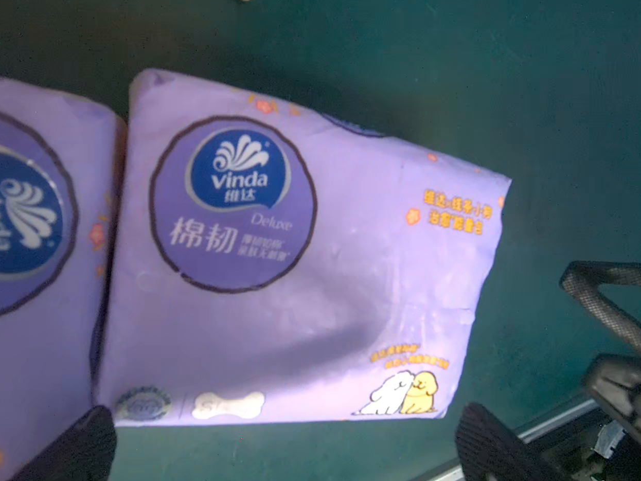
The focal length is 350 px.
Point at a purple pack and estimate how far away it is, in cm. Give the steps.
Location: (308, 237)
Edge pixels: (287, 421), (323, 114)
Apparent size = sqrt((323 - 287)**2 + (421 - 114)**2) = 309 px
Physical size ~ 9.2 cm
Depth = focal length * physical size / apparent size = 350 * 9.2 / 309 = 10.4 cm
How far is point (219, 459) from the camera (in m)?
0.181
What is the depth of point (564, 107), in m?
0.211
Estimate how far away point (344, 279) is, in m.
0.108
